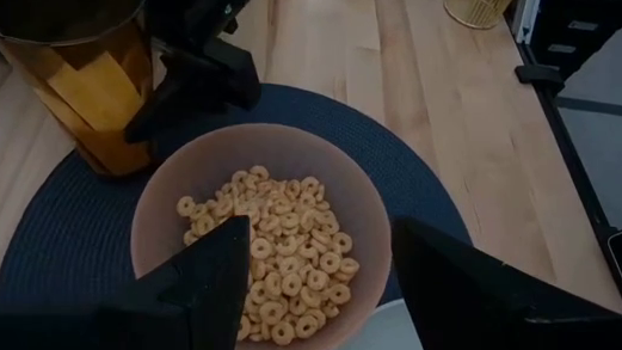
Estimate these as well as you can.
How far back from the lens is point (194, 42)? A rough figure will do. 251 millimetres
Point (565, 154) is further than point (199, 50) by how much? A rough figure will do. 183 millimetres
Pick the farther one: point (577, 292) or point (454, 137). Point (454, 137)
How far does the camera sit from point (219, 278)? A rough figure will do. 73 millimetres
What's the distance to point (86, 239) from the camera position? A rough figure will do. 292 millimetres
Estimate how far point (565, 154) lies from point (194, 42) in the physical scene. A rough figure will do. 408 millimetres
